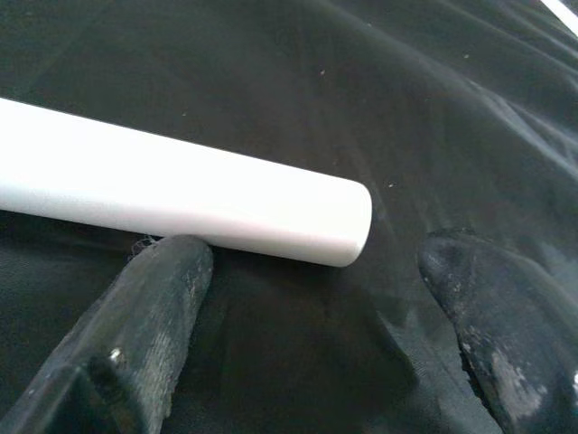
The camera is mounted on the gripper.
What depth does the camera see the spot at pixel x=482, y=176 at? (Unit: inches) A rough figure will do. Approximately 7 inches.
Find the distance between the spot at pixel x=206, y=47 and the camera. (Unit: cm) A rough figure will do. Approximately 15 centimetres.
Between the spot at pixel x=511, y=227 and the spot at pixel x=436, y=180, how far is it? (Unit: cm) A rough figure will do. Approximately 4 centimetres.
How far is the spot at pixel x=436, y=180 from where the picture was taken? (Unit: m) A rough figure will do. Approximately 0.17 metres.
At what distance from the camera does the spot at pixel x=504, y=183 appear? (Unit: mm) Approximately 178 millimetres.
